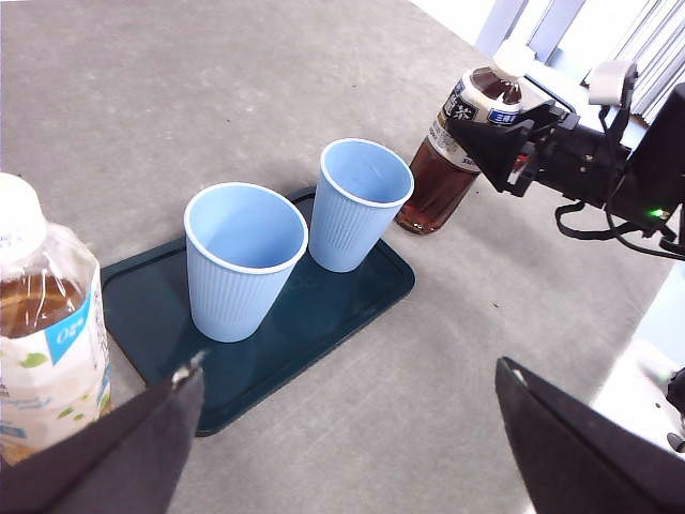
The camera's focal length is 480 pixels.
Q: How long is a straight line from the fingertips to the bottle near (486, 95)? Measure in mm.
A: around 356 mm
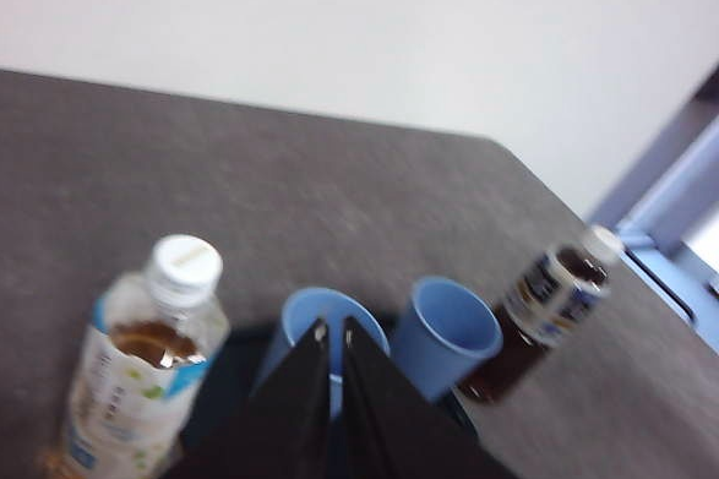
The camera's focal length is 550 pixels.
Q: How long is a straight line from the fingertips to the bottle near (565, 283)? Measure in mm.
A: around 415 mm
